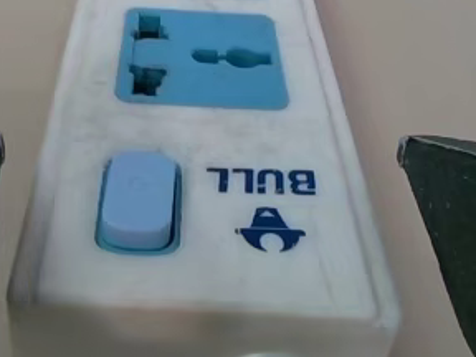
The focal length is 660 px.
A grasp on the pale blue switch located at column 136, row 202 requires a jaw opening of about 1.3 cm.
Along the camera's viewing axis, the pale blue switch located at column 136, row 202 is 10.1 cm out.
